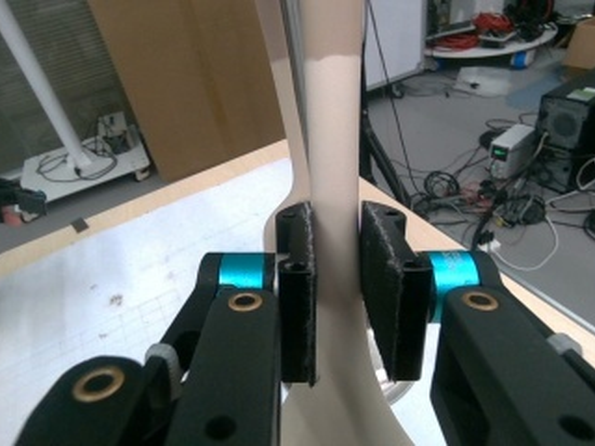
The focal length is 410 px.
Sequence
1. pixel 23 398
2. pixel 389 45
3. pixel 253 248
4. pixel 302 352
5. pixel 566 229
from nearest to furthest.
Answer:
pixel 302 352, pixel 23 398, pixel 253 248, pixel 566 229, pixel 389 45

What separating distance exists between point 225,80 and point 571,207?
152.2 cm

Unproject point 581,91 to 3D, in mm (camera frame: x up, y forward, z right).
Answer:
(440, 1346, 951)

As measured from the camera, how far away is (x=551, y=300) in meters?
1.152

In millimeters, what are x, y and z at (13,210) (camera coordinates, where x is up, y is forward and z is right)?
(14, 468, -332)

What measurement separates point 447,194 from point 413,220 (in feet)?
3.732

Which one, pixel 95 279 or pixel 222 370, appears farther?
pixel 95 279

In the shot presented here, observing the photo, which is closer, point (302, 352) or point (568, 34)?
point (302, 352)

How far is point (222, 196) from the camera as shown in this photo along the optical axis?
2.198 ft

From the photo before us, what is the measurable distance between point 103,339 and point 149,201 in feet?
1.005

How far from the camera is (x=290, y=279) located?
0.249 ft

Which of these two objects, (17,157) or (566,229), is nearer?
(566,229)

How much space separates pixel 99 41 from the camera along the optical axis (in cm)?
222.9

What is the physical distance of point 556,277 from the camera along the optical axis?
3.993 feet

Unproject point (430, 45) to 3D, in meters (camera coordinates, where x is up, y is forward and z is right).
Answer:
(1.121, 2.540, 0.838)

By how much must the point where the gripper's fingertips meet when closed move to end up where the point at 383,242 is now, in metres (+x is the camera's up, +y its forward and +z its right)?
(0.002, -0.025, 0.010)

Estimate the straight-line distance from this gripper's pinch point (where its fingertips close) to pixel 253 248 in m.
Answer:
0.443

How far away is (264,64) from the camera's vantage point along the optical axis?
193.8 centimetres

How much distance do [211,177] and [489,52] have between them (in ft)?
7.402

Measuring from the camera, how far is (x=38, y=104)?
230.5 cm

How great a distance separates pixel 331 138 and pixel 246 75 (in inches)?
77.66

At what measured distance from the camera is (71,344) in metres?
0.467

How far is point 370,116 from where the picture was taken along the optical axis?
2.298 meters

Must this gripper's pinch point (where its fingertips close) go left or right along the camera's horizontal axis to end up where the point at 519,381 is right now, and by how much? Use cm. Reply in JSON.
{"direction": "right", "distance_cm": 2.0}

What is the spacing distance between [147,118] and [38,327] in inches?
60.53

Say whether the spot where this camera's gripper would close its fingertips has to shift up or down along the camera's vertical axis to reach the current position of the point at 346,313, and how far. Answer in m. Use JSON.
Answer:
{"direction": "down", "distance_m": 0.018}

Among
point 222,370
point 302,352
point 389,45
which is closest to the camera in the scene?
point 222,370
